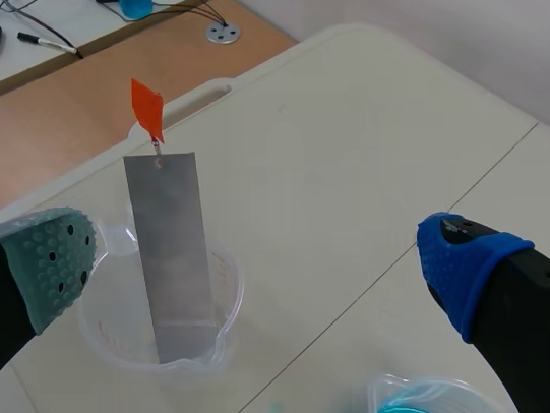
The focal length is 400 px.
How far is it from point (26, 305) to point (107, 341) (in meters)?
0.24

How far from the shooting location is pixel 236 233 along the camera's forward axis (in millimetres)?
359

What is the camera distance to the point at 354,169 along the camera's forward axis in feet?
1.30

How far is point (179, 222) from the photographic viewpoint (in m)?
0.26

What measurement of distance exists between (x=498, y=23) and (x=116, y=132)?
2.069 feet

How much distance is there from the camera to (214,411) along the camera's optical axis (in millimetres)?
279

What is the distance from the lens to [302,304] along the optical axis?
0.32 metres

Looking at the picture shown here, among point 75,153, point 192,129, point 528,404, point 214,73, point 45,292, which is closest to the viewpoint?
point 528,404

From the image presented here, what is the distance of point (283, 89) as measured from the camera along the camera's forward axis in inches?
18.02

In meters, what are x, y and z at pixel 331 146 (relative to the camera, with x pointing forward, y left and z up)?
(0.413, -0.059, 0.062)

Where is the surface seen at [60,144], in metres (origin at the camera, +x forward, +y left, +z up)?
(0.709, 0.374, 0.107)

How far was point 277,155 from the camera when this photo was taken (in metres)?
0.41

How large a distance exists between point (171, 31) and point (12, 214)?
64.1cm

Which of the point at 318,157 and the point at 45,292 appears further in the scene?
the point at 318,157

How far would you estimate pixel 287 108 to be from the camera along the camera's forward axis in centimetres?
44.2

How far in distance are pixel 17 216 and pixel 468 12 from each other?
1.996ft

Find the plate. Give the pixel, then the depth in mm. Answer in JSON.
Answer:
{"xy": [170, 269], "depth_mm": 266}

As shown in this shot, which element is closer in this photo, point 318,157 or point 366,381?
point 366,381
